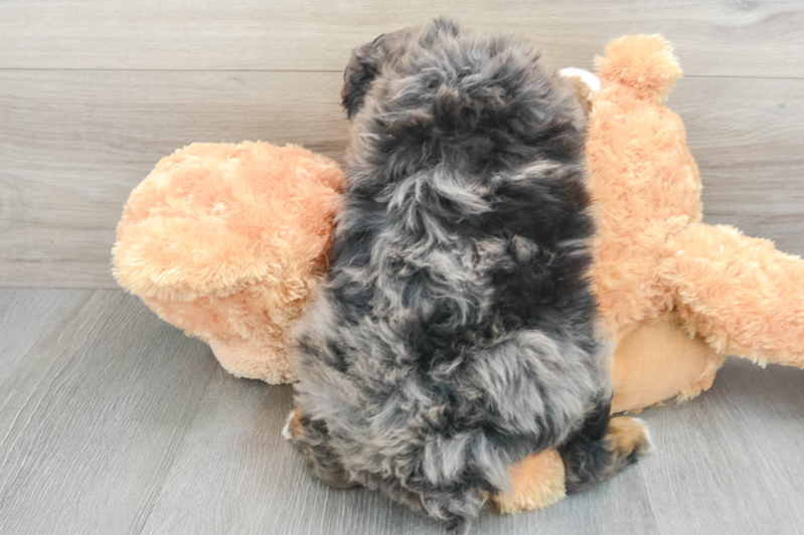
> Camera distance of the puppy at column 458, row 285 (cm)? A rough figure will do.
It's roughly 37 cm from the lens.
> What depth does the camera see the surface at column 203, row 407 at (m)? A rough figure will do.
Close to 0.49 m.
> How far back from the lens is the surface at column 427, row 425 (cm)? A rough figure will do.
37 cm, roughly.
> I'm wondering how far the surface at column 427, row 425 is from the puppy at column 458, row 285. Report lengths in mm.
About 71 mm, straight-line.
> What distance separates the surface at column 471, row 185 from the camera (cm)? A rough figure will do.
37 cm from the camera.
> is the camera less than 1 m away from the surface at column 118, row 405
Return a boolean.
True
